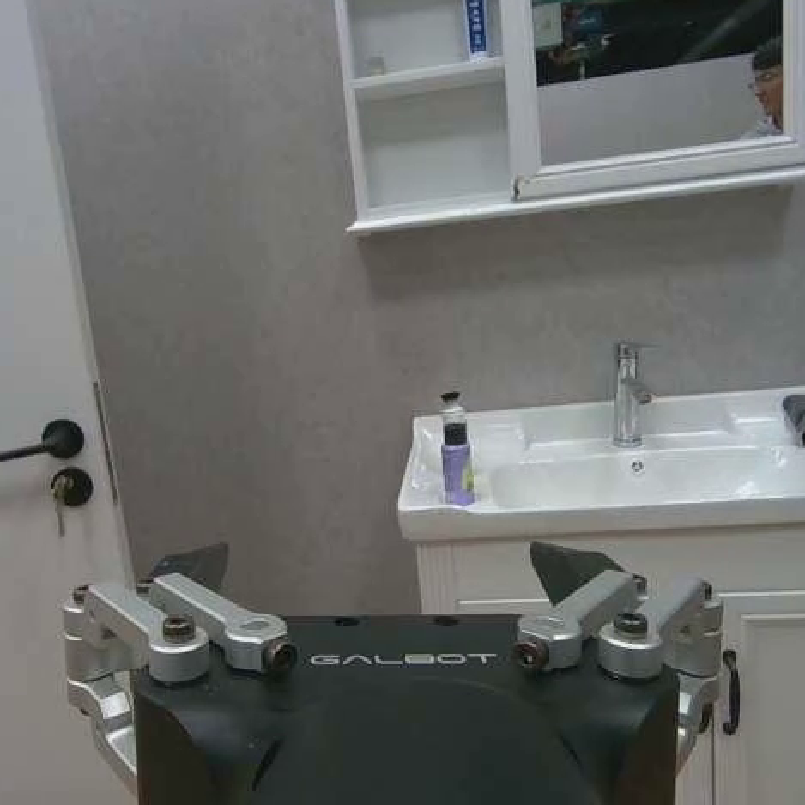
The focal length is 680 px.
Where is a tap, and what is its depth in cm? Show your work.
Location: (630, 392)
Endpoints: (631, 447), (633, 344)
Apparent size = √((633 - 631)² + (447 - 344)²) = 103 px
True size ≈ 19.1 cm
Distance from the camera = focal length · true size / apparent size = 680 · 19.1 / 103 = 126.1 cm
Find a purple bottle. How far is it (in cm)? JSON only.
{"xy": [455, 431], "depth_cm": 99.3}
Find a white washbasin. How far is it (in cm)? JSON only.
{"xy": [718, 462], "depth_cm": 115.6}
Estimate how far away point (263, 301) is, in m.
1.362
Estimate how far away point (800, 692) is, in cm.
88.7
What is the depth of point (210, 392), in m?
1.417
